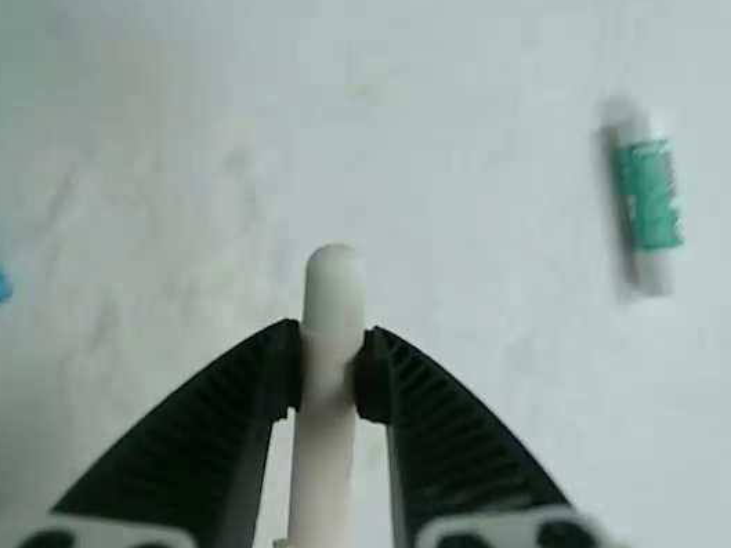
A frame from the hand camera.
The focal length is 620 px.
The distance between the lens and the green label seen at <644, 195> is 27.7 centimeters.
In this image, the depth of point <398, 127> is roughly 27.0 centimeters.
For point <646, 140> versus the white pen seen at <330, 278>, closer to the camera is the white pen seen at <330, 278>.
